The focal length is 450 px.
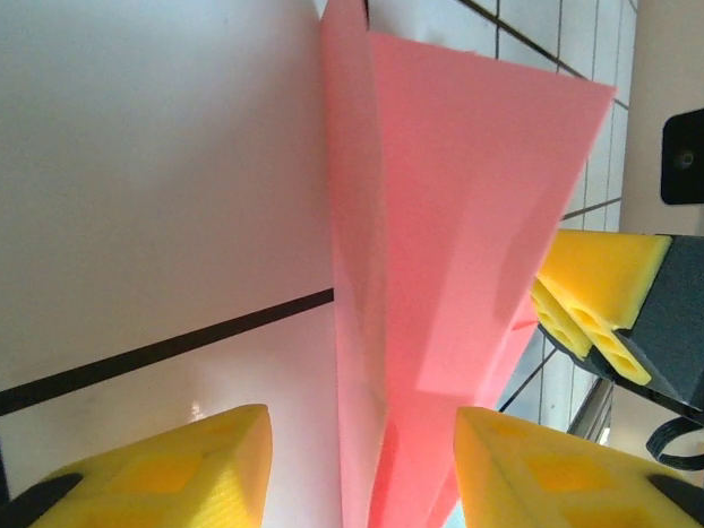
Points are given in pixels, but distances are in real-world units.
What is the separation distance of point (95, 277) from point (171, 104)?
35 mm

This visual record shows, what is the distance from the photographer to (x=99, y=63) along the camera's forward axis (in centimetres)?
7.5

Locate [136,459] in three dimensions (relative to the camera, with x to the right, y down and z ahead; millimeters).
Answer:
(-34, 31, 69)

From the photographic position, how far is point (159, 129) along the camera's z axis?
0.085 meters

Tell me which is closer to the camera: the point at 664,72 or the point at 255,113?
the point at 255,113

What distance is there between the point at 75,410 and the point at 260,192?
2.25 inches

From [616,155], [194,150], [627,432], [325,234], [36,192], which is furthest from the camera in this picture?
[627,432]

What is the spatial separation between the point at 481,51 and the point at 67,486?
20.1 centimetres

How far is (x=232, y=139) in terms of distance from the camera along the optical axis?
0.097 m

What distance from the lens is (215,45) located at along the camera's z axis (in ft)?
0.302

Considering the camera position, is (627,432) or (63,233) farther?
(627,432)

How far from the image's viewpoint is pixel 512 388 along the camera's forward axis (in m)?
0.265

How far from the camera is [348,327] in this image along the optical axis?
0.413 ft

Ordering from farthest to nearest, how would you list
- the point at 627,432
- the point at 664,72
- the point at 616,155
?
the point at 627,432 → the point at 664,72 → the point at 616,155

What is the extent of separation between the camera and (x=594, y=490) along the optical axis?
6.1cm

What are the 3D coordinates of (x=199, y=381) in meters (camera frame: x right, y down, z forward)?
(-0.033, 0.026, 0.097)

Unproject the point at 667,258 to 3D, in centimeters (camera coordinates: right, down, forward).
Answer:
(9.9, -0.2, 13.9)

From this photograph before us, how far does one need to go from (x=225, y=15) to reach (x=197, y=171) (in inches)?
1.32

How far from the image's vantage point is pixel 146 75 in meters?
0.082

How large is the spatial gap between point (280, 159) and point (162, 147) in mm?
30

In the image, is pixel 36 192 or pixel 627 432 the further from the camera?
pixel 627 432

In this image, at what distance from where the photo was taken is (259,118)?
0.337ft
